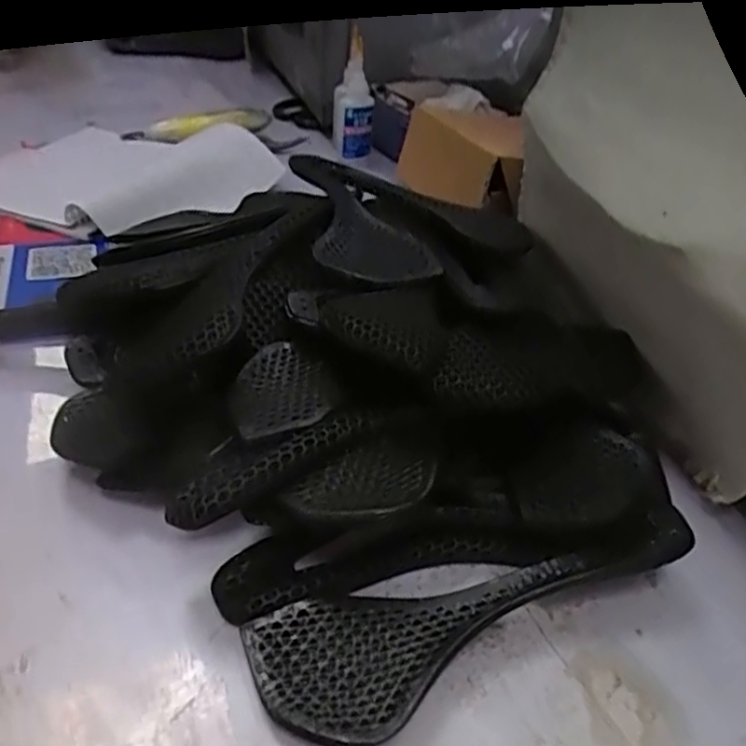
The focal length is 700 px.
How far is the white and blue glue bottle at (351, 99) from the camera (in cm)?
78.0
